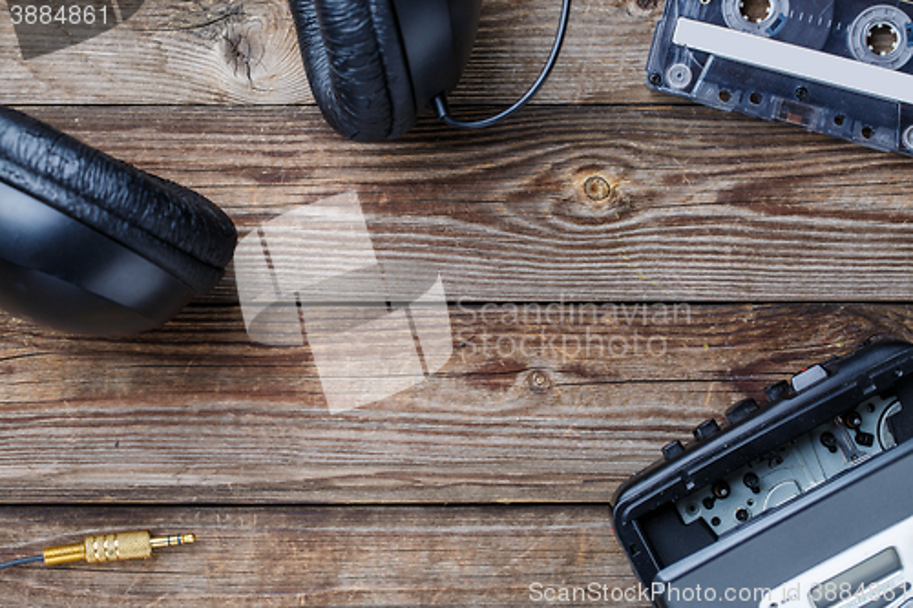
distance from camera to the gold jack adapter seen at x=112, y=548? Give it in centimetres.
26 centimetres

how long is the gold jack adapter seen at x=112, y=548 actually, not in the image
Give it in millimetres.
50 millimetres

